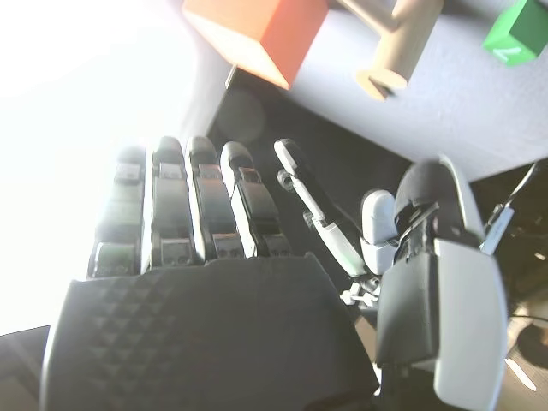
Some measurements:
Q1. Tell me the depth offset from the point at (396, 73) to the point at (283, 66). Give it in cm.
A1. 6.3 cm

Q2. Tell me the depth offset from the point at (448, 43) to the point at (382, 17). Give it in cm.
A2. -4.1 cm

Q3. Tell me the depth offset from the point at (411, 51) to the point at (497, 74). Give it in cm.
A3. 3.9 cm

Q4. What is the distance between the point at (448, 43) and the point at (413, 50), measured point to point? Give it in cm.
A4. 7.4 cm

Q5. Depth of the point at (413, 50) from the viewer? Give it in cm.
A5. 22.1 cm

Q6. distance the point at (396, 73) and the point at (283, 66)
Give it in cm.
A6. 11.9 cm

